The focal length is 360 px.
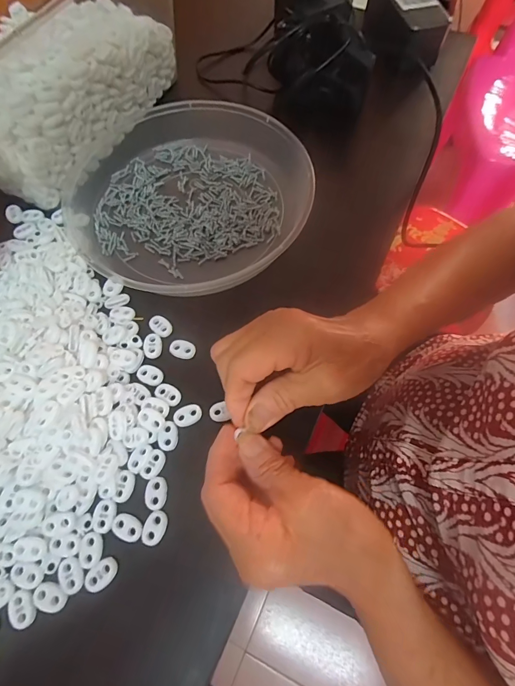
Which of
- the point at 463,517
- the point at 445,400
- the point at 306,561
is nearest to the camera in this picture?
the point at 306,561

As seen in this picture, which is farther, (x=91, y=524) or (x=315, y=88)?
(x=315, y=88)

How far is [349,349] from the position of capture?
21.1 centimetres

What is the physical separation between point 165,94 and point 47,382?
0.390 metres

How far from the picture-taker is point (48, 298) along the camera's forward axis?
0.314 metres

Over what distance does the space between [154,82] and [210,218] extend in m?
0.207

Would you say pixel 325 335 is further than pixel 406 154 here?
No

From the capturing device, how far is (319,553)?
0.584ft

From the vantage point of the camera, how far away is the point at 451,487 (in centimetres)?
25.5

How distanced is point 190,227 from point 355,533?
0.300 meters

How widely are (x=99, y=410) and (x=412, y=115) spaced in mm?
463

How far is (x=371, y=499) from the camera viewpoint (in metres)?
0.330

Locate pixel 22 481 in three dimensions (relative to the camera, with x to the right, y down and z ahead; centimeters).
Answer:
(-16.6, 9.7, 25.1)

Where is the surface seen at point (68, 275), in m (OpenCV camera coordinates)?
(-0.175, -0.063, 0.330)

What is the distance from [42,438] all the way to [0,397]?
0.045 metres

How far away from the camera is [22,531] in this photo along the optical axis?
24.9 cm

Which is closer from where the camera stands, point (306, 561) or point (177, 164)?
point (306, 561)

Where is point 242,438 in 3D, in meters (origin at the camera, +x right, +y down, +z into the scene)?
(-0.009, 0.061, 0.224)

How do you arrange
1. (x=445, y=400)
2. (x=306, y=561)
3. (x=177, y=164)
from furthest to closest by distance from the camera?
(x=177, y=164)
(x=445, y=400)
(x=306, y=561)

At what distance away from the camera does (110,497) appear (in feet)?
0.856

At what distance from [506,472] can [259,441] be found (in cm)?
15.1

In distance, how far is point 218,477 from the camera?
0.199 metres

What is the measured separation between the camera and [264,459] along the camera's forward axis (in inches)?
8.54
